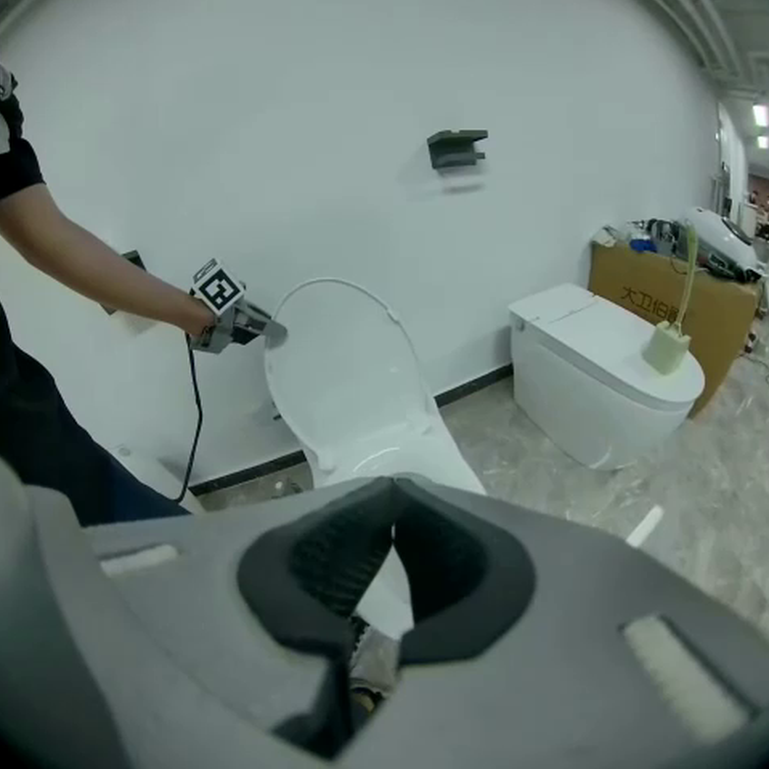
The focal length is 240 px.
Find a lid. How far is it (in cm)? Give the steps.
Location: (336, 373)
Edges: (272, 393), (406, 336)
Size in pixels = sqrt((406 - 272)^2 + (393 - 336)^2) = 146 px
Actual size: about 35.2 cm
Distance from the camera = focal length * actual size / size in pixels = 240 * 35.2 / 146 = 57.9 cm
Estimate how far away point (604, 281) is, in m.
1.017
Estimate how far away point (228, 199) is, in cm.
54.6
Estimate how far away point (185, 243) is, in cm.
55.6
